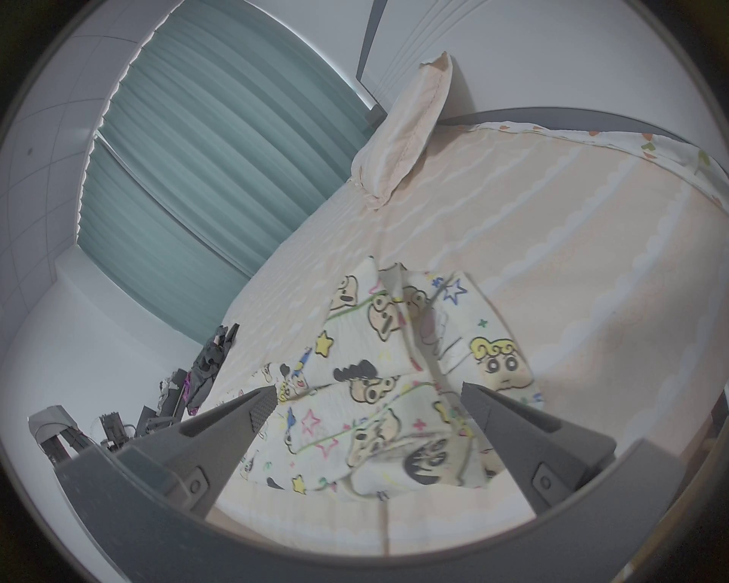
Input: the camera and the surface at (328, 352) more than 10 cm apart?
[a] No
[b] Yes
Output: b
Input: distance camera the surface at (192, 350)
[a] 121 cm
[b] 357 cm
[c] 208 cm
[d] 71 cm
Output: c
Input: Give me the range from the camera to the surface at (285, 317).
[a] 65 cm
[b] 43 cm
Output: b
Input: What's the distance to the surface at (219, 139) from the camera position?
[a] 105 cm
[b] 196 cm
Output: a
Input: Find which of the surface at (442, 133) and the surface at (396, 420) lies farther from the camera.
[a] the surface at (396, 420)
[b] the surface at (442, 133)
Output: b
